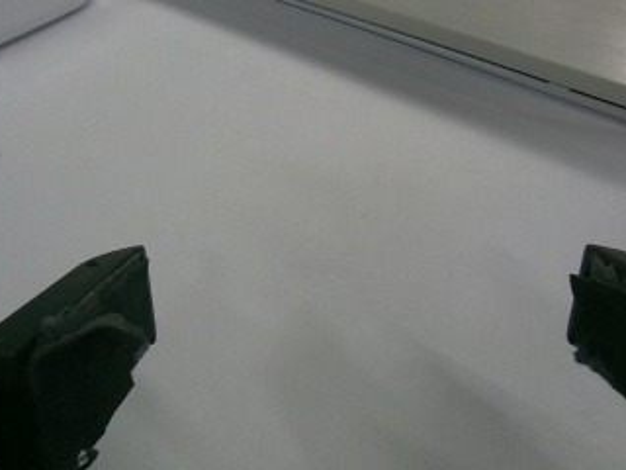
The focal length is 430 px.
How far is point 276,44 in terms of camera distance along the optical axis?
0.241 meters

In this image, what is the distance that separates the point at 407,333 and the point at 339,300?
0.025 m

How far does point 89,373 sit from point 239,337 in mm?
72

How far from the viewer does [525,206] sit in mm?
162

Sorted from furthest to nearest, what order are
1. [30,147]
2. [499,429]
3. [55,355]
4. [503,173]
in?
[30,147] → [503,173] → [499,429] → [55,355]

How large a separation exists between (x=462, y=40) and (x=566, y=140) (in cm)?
7.2

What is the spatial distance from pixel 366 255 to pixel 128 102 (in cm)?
14.7

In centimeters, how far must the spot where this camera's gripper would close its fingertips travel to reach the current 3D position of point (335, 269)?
3.8

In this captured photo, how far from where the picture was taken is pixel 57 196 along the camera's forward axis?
17.7 cm

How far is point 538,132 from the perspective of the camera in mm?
186

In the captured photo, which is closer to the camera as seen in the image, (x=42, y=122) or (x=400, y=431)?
(x=400, y=431)

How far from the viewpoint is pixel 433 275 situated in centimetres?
14.6

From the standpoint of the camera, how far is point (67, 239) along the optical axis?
163mm

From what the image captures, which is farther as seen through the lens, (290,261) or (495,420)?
(290,261)

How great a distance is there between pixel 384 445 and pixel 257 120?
14.8 centimetres

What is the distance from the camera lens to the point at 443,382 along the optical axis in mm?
124

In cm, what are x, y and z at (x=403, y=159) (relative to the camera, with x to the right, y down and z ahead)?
(3.9, -3.2, 18.0)

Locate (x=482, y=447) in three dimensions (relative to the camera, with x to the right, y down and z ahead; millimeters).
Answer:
(46, 58, 114)

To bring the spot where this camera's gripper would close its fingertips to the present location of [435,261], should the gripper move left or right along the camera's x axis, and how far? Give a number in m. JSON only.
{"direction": "right", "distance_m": 0.032}

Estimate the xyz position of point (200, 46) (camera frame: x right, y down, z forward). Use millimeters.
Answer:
(-64, -108, 244)

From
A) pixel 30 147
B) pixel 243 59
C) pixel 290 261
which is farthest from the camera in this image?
pixel 243 59

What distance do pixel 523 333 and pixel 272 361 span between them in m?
0.079

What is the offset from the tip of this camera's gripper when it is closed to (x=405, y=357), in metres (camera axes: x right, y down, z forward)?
(0.017, 0.031, 0.017)

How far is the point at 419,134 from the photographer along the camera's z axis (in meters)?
0.189

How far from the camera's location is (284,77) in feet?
0.725

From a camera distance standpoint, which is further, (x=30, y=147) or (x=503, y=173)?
(x=30, y=147)

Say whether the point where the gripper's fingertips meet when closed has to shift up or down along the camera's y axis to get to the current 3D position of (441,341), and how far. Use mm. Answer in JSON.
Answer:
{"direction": "down", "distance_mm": 27}
